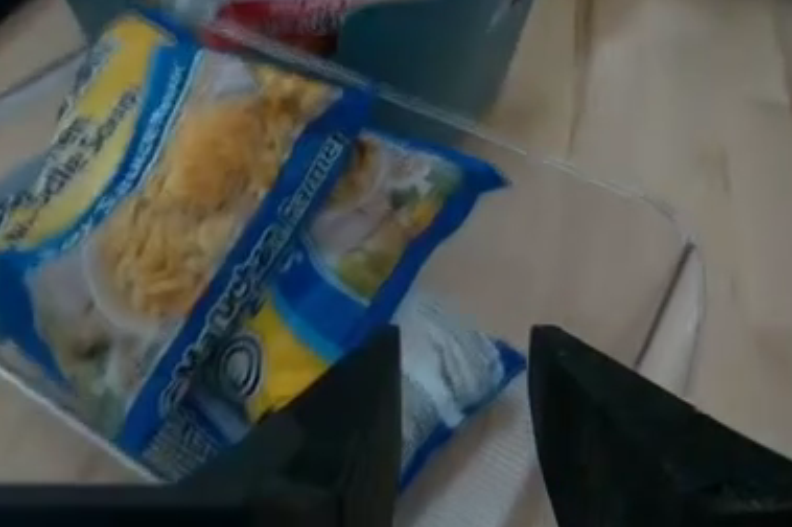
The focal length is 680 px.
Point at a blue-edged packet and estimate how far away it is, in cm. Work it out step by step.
Position in the image: (109, 270)
Edges: (36, 360), (256, 65)
Size in pixels = √((256 - 36)² + (360 - 65)²) = 368 px
Real size ≈ 11.8 cm
Distance = focal length × real size / size in pixels = 680 × 11.8 / 368 = 21.8 cm
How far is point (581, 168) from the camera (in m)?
0.38
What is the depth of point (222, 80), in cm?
22.7
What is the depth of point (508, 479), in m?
0.26
